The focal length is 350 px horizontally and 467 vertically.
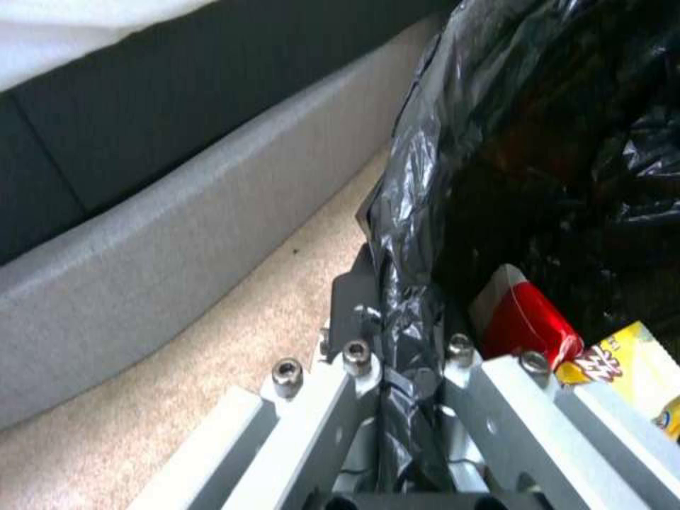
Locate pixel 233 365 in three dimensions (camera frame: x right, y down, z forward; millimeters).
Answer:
(-159, 124, 535)

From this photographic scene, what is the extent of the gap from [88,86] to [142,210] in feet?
0.396

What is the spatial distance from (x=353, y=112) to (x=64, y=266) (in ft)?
1.474

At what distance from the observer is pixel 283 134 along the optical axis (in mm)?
519

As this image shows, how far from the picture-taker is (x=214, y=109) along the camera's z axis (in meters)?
0.456

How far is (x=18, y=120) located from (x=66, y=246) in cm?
11.7

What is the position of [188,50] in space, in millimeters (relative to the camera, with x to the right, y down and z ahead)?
(-173, -182, 403)

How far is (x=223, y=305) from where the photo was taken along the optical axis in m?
0.593

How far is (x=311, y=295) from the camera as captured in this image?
0.576 metres

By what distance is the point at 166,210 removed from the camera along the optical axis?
0.451 metres

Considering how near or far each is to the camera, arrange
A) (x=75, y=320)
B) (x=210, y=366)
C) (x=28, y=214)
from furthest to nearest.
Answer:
(x=210, y=366)
(x=75, y=320)
(x=28, y=214)

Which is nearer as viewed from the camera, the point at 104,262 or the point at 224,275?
the point at 104,262

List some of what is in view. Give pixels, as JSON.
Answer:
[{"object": "black bag liner", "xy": [418, 213]}]

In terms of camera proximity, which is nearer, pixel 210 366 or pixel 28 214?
pixel 28 214

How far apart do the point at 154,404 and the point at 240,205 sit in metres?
0.264

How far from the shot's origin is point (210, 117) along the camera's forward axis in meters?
0.458

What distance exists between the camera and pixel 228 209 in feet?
1.687

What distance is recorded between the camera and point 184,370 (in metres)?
0.549
